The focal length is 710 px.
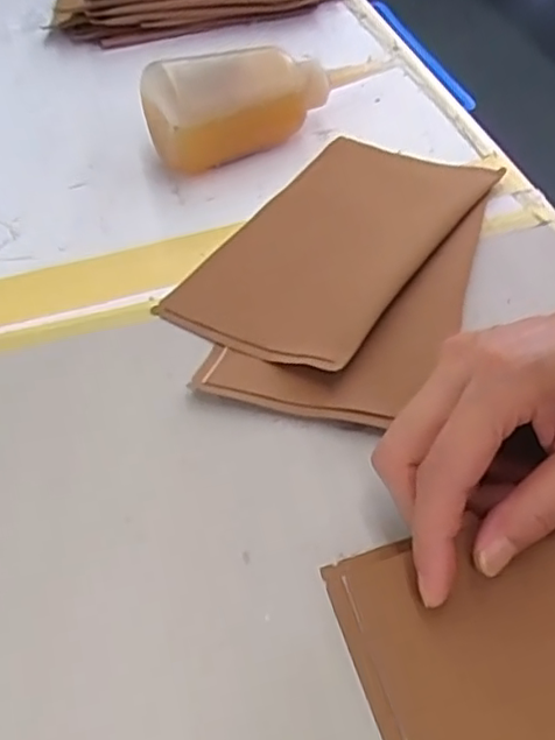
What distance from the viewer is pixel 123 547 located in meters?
0.28

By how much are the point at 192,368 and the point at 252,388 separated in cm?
3.7

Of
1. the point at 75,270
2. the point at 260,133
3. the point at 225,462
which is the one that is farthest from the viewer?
the point at 260,133

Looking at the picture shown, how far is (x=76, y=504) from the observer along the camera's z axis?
298 millimetres

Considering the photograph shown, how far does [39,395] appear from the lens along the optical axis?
0.34 m

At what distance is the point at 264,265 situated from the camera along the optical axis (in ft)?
1.23

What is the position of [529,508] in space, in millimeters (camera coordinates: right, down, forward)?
(87, 48, 242)

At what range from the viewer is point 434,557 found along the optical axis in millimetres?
241

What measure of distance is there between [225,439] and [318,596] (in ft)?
0.27

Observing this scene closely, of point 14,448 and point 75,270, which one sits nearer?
point 14,448

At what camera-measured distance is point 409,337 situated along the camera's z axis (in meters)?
0.32

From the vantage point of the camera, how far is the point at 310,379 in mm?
316

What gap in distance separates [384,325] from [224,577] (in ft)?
0.44

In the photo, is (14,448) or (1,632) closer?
(1,632)

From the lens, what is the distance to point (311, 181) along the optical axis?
43.5cm

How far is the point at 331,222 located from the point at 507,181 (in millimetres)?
110

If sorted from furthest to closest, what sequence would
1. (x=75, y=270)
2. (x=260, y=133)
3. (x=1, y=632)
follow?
(x=260, y=133), (x=75, y=270), (x=1, y=632)

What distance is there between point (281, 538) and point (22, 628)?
0.322 ft

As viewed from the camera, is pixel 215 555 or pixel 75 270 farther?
pixel 75 270

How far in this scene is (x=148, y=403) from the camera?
0.33 metres

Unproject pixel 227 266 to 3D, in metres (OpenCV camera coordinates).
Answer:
(-0.026, -0.056, 0.383)

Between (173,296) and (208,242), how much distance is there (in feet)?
0.15

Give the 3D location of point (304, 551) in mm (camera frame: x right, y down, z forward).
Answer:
(11, 69, 271)
